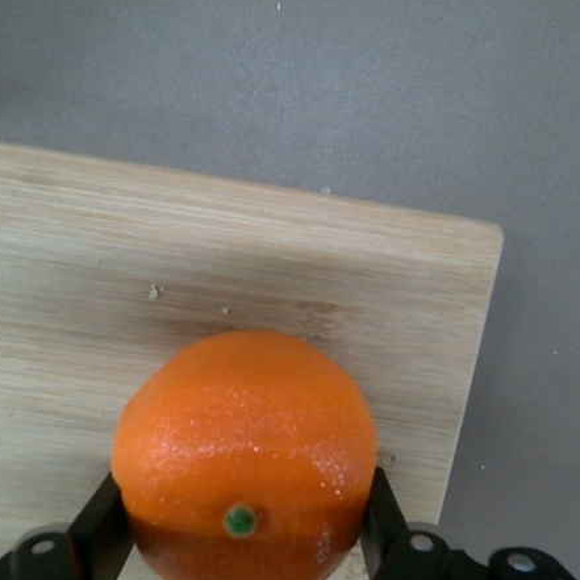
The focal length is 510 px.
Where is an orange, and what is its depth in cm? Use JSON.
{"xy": [243, 454], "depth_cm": 11.9}
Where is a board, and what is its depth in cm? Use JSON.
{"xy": [30, 280], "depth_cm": 16.5}
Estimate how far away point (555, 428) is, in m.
0.195
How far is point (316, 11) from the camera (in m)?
0.165
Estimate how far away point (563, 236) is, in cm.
18.1
